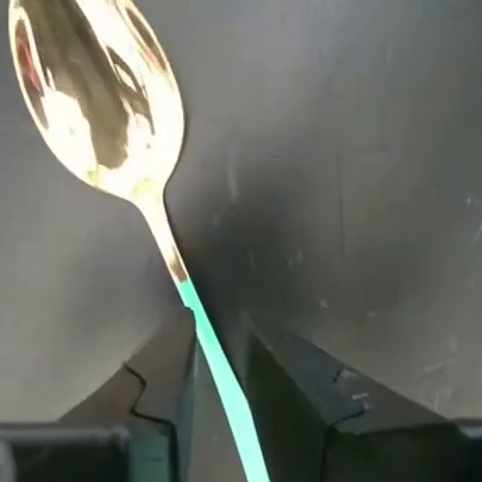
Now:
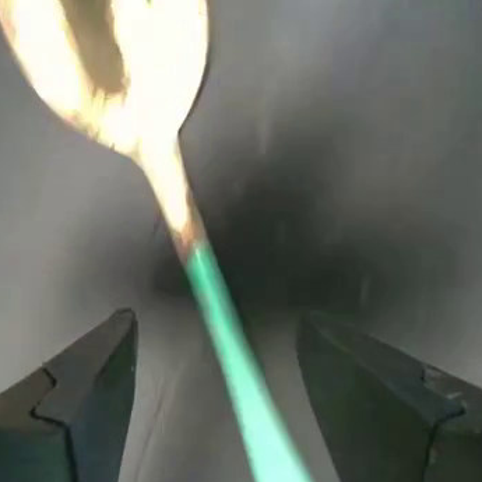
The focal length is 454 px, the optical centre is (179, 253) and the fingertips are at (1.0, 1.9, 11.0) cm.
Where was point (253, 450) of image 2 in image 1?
[239, 452]
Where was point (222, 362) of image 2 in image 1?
[212, 368]
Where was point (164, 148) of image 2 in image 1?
[155, 197]
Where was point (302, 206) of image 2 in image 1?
[270, 235]
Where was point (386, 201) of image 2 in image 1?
[336, 230]
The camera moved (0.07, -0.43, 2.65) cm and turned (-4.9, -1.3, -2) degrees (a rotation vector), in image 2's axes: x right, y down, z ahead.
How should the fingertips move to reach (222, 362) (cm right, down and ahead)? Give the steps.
Match in image 1: (212, 368)
Lens distortion: small
With the camera's turn undone = (212, 368) rotated by (4.9, 1.3, 2) degrees = (218, 329)
Shift in y = 329 - 362 = -33 px
Pixels from centre = 329 - 253 = 76 px
Depth = (focal length · move down - pixels from centre · move ahead) / shift = (454 · (-0.43) - 76 · 2.65) / (-33) = (-195.22 - 201.4) / (-33) = -396.62 / (-33) = 12.0 cm
Right of the camera = (x - centre x) · depth / focal length = (222 - 179) · 12.0 / 454 = 1.1 cm
Down from the camera = (y - centre y) · depth / focal length = (362 - 253) · 12.0 / 454 = 2.9 cm
From the fingertips = (right, down, depth) - fingertips = (1.1, 2.9, 12.0) - (1.0, 1.9, 11.0) = (0.1, 1.0, 1.0) cm
If I closed now, would that point be between the fingertips? maybe
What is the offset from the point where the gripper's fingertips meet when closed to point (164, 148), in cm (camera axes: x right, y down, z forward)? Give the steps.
Match in image 1: (155, 197)
Lens distortion: small
With the camera's turn undone = (155, 197) rotated by (4.9, 1.3, 2) degrees = (168, 156)
Shift in y = 156 - 148 = 8 px, too small to triangulate
Estimated depth ≈ 11.6 cm
Right of the camera = (x - centre x) · depth / focal length = (164 - 179) · 11.6 / 454 = -0.4 cm
Down from the camera = (y - centre y) · depth / focal length = (148 - 253) · 11.6 / 454 = -2.7 cm
From the fingertips = (right, down, depth) - fingertips = (-0.4, -2.7, 11.6) - (1.0, 1.9, 11.0) = (-1.4, -4.6, 0.6) cm
If I closed now, would that point be between the fingertips? no
